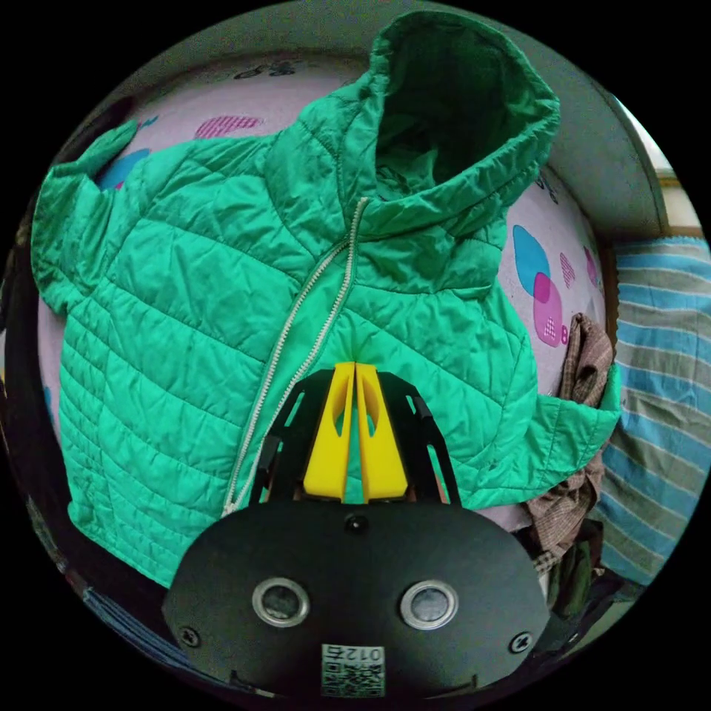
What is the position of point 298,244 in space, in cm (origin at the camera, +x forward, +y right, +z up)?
(12.1, -3.7, 7.6)

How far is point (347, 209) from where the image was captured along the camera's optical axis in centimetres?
12.0

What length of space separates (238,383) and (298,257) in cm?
9.1

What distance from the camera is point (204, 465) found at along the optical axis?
0.385ft

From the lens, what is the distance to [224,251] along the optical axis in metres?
0.11

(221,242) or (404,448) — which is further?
(221,242)

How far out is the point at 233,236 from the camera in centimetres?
10.7

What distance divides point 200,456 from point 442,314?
20.7cm

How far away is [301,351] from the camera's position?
13.6 centimetres

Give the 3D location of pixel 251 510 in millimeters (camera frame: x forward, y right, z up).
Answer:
(44, -29, -41)

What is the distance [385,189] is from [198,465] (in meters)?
0.26

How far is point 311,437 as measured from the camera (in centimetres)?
7.3

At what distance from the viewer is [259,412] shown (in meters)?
0.13

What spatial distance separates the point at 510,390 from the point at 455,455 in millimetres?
71

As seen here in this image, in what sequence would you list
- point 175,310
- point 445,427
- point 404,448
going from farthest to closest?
point 445,427 → point 175,310 → point 404,448

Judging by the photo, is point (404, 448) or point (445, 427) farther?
point (445, 427)

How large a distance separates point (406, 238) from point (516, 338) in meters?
0.12

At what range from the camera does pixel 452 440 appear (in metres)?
0.14

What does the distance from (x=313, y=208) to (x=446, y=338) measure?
13.0 cm

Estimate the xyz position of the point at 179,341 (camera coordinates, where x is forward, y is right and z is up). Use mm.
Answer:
(109, -118, 13)

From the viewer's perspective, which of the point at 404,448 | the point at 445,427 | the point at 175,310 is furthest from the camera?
the point at 445,427

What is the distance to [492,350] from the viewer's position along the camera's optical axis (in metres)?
0.14
